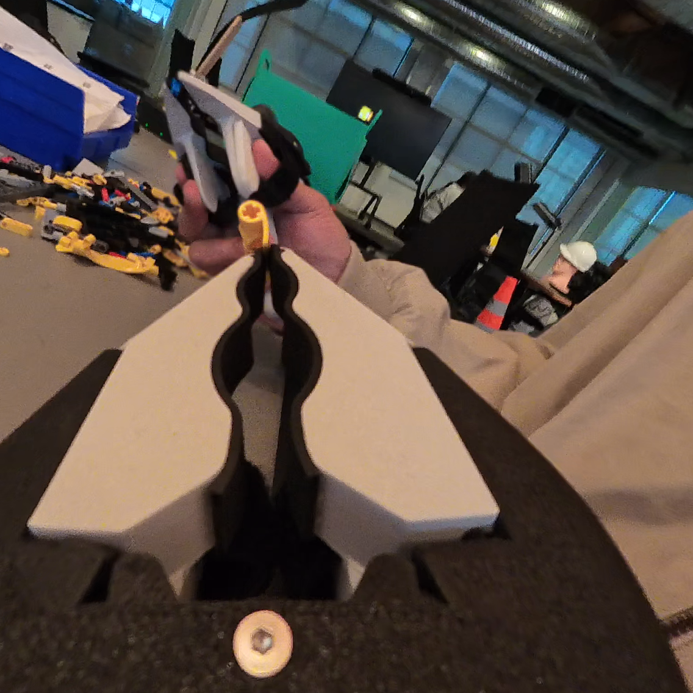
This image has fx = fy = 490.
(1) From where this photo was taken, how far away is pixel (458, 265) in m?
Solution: 1.35 m, roughly.
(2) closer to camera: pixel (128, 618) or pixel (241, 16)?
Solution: That's pixel (128, 618).
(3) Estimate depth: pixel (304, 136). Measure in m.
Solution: It's roughly 1.43 m from the lens.
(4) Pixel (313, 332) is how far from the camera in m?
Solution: Maybe 0.10 m.
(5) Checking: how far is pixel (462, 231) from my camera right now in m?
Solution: It's roughly 1.42 m from the lens.
